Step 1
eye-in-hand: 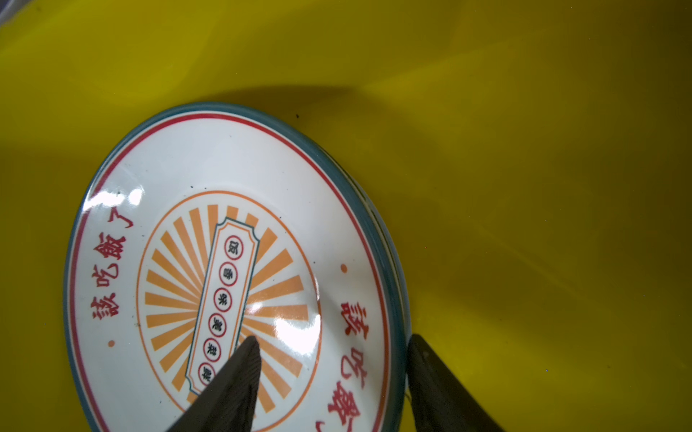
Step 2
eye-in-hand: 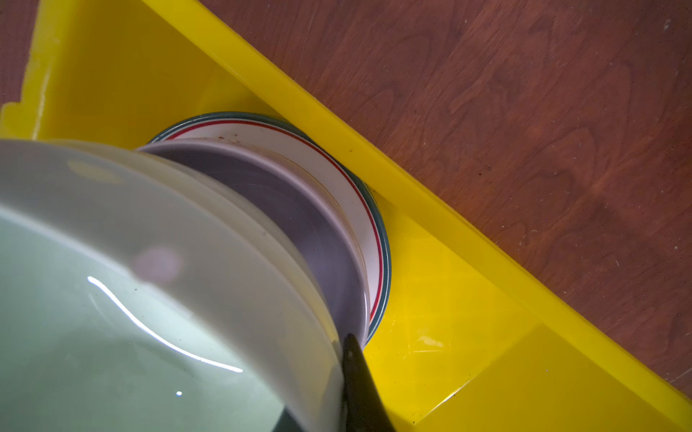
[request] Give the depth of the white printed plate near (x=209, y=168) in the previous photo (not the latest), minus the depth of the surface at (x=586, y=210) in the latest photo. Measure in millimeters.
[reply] -61
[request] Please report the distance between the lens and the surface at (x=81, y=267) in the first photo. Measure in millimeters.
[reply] 149
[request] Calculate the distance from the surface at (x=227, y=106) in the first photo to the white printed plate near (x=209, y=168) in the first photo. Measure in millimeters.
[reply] 34
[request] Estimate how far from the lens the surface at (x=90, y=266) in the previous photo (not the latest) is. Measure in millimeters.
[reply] 149
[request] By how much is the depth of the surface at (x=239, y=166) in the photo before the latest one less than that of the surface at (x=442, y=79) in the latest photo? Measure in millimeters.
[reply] 52
